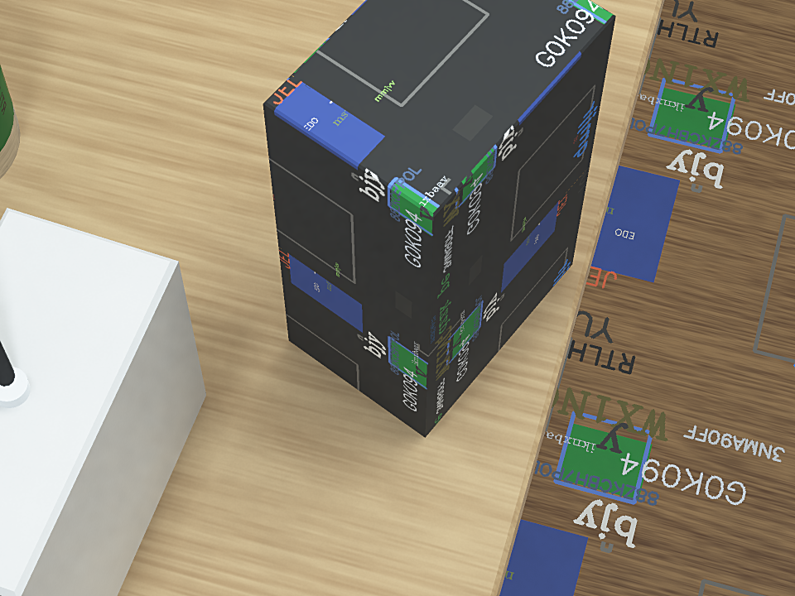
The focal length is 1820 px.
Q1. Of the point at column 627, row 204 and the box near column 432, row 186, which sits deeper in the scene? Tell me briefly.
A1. The point at column 627, row 204.

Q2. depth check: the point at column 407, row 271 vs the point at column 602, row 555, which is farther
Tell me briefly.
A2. That would be the point at column 602, row 555.

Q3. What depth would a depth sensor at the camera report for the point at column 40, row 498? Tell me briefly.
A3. Somewhere near 56.9 cm.

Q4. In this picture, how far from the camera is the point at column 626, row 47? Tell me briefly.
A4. Around 78.7 cm.

